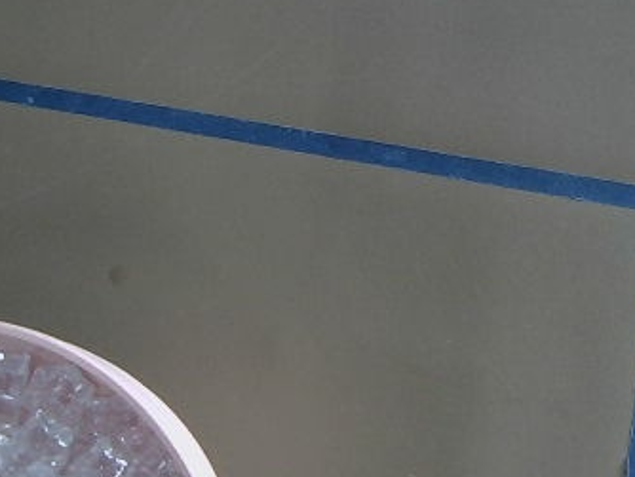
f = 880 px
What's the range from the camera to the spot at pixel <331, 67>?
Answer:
Around 0.388 m.
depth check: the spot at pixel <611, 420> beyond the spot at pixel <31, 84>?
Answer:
nope
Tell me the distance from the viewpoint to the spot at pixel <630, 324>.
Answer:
0.358 m.
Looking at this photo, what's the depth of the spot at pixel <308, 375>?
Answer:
Around 0.381 m.
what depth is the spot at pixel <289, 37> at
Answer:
Roughly 0.392 m.
